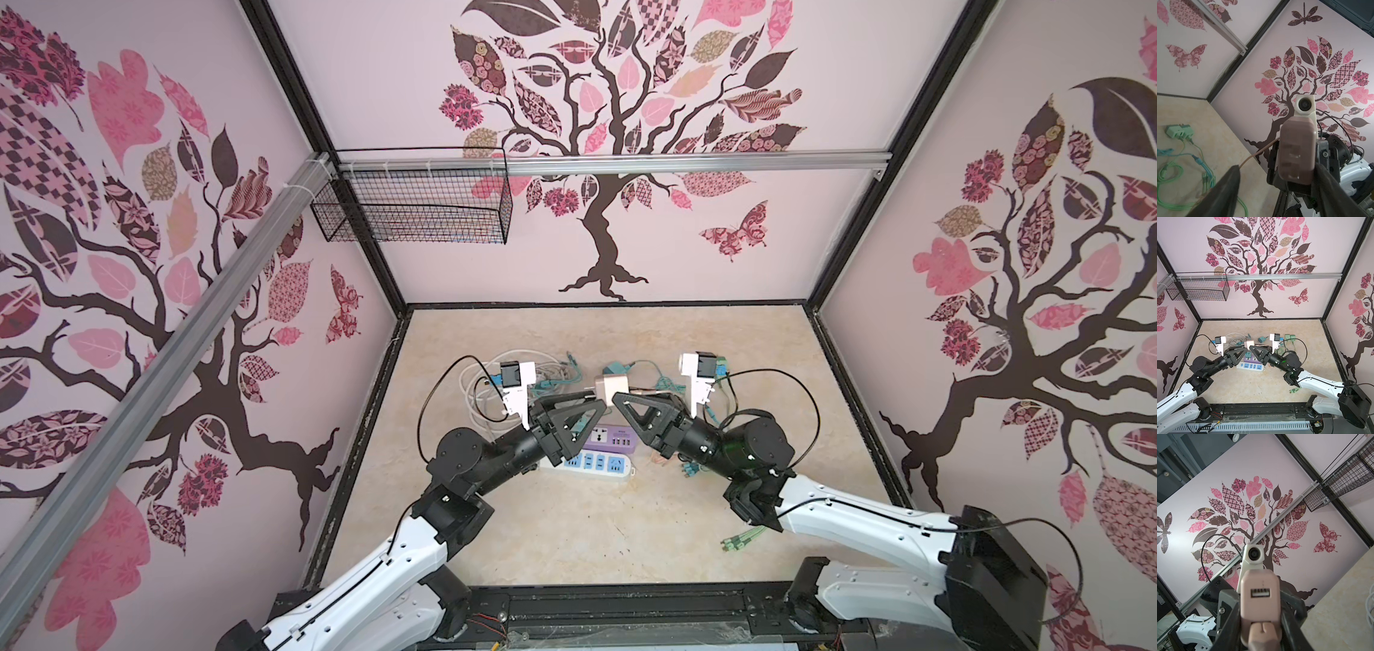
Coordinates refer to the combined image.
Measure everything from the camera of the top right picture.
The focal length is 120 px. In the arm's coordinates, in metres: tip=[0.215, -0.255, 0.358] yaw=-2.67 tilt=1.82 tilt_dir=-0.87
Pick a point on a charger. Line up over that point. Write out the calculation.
Charger: pixel (1296, 150)
Where the gripper would land: (1274, 173)
Error right in the picture ~ 0.001 m
Error up in the picture ~ 0.000 m
Picture right, in the arm's axes = (cos(yaw), sin(yaw)) = (cos(-2.67), sin(-2.67)) = (-0.891, -0.454)
Picture up, in the arm's axes = (-sin(yaw), cos(yaw)) = (0.454, -0.891)
Move = error right * picture right + error up * picture up = 0.001 * (-0.891, -0.454) + 0.000 * (0.454, -0.891) = (-0.001, 0.000) m
Target = tip + move = (0.215, -0.255) + (-0.001, 0.000) = (0.214, -0.255) m
Distance to move = sqrt((-0.001)**2 + 0.000**2) = 0.001 m
Already lined up (within 0.02 m)? 0.001 < 0.02, so yes
